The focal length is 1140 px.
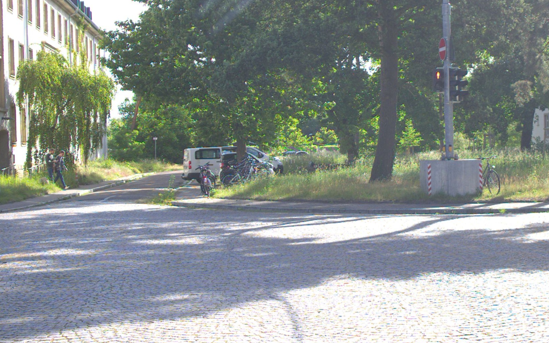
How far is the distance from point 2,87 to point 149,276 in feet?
142

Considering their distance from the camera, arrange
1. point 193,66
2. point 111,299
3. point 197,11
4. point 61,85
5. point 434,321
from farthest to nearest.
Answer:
point 61,85
point 193,66
point 197,11
point 111,299
point 434,321

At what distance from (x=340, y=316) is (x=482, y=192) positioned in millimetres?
19740

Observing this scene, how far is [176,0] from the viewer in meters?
47.9

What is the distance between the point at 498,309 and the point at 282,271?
162 inches

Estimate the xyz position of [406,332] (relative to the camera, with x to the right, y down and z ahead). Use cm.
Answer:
(107, 130, 929)

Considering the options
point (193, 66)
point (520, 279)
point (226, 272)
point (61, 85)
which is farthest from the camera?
point (61, 85)

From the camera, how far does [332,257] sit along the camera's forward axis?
1594 centimetres

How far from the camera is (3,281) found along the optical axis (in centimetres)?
1366

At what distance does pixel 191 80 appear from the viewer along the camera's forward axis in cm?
4857

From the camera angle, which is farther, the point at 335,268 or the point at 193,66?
the point at 193,66

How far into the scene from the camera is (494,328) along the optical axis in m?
9.48

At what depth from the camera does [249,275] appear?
1360 centimetres

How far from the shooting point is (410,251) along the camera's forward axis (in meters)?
16.6

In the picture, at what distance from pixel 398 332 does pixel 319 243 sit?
8752 millimetres

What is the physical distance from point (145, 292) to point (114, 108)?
162 feet

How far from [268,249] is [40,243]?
4348 millimetres

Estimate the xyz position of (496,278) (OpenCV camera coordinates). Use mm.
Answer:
(2517, 1209, 12961)

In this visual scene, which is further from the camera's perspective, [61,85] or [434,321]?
[61,85]

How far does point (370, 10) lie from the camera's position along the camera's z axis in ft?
107

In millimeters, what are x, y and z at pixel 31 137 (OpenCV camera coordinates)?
(-13203, -1832, 62340)

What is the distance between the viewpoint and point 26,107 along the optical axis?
200 feet

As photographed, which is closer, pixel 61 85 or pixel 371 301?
pixel 371 301
